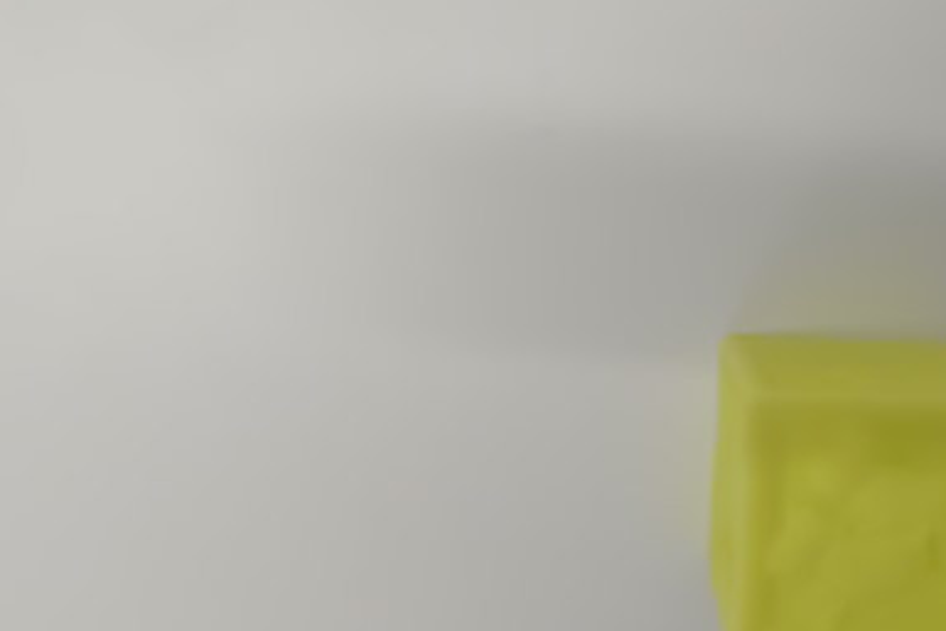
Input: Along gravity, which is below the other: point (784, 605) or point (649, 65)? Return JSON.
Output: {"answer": "point (649, 65)"}
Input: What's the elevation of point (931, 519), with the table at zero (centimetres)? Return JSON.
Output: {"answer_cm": 5.1}
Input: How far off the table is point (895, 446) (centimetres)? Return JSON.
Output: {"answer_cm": 5.1}
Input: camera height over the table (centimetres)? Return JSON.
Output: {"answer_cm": 26.8}
